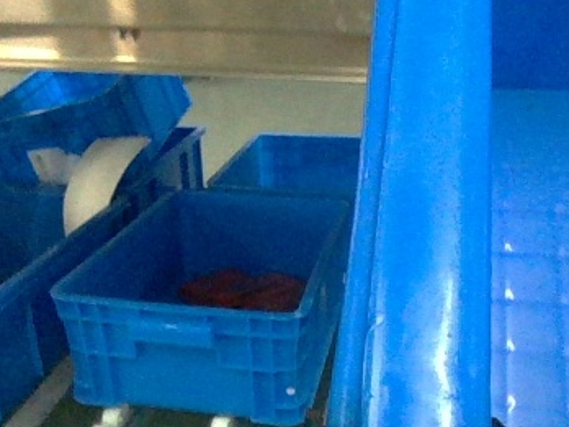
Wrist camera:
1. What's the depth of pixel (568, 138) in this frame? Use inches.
Pixel (568, 138) sits about 11.2 inches away.
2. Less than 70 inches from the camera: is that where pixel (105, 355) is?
Yes.
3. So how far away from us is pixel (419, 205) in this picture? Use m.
Roughly 0.093 meters from the viewpoint.
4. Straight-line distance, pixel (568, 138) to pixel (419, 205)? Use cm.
Close to 22.2 centimeters.
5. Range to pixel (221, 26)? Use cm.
47.4 centimeters or so.
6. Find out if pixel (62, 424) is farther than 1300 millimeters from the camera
No.
